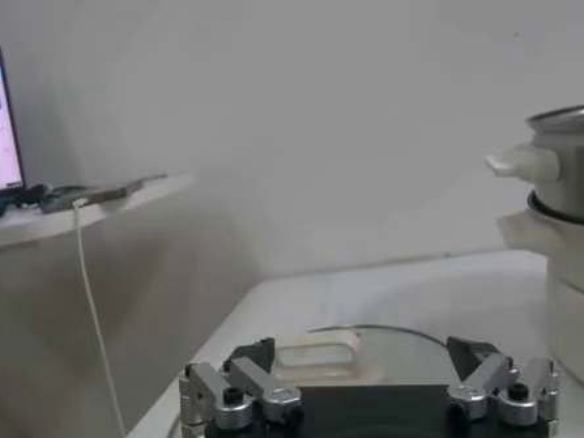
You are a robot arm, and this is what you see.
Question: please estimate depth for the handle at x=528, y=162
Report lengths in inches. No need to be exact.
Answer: 13

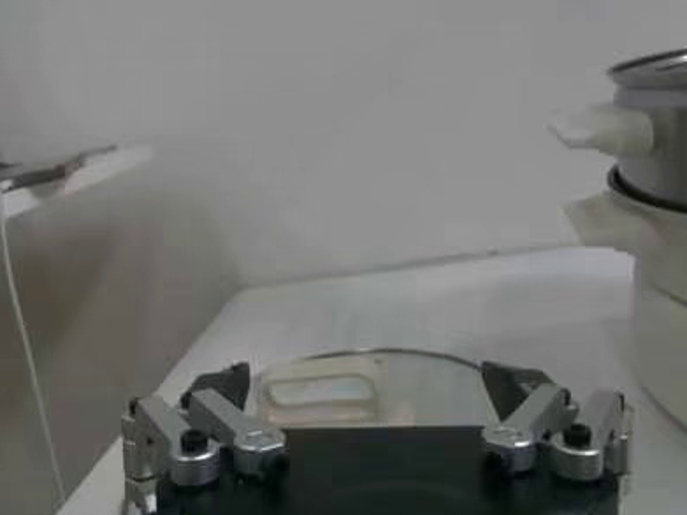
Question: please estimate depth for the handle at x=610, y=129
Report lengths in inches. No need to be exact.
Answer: 13

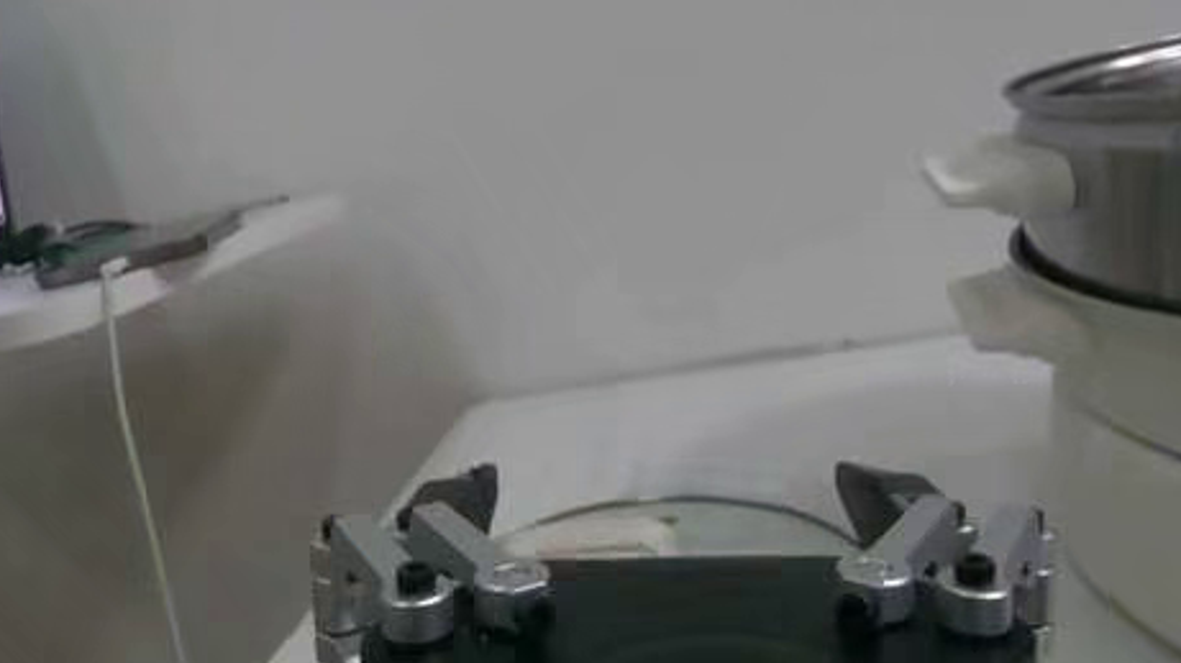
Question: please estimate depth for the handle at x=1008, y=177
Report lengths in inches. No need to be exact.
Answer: 13

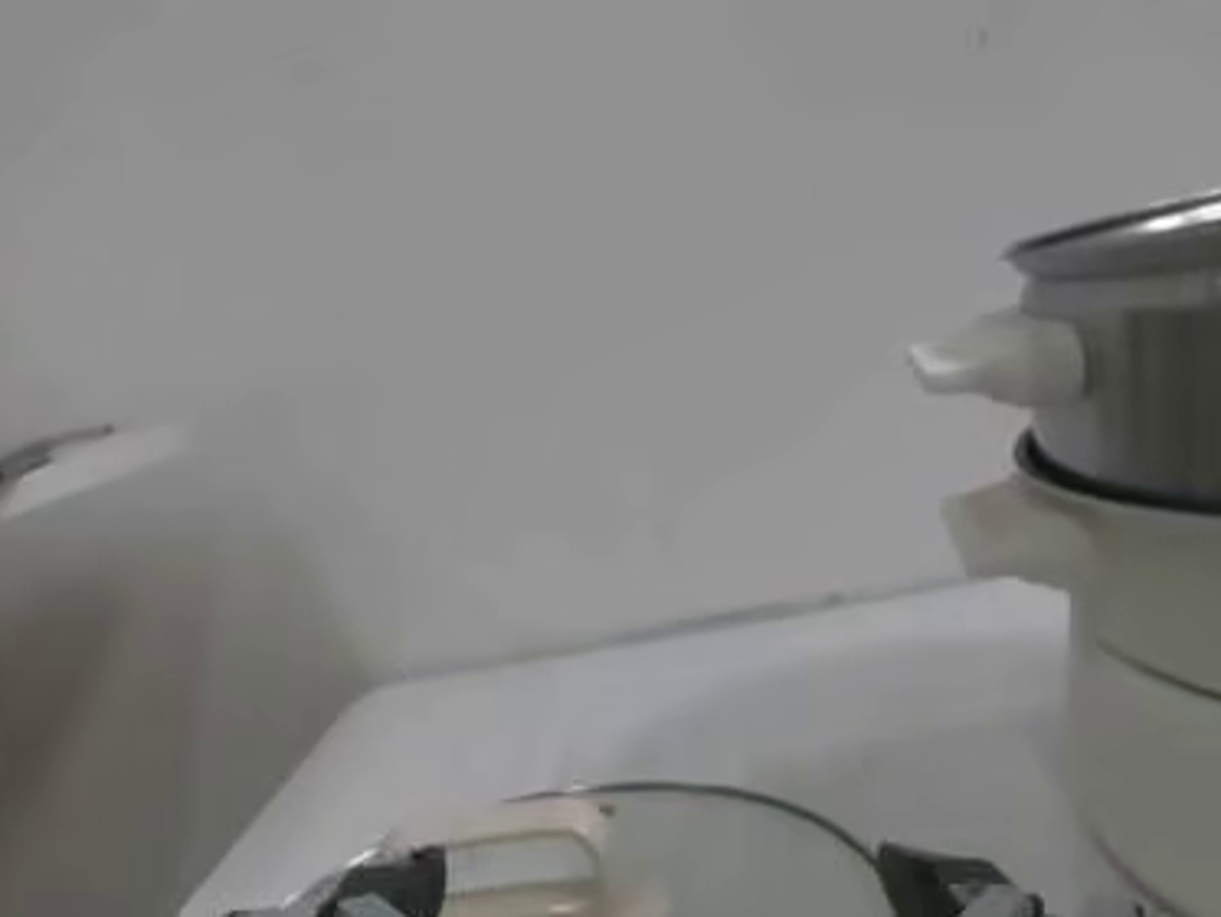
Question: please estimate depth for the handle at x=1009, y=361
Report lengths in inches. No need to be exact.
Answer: 13

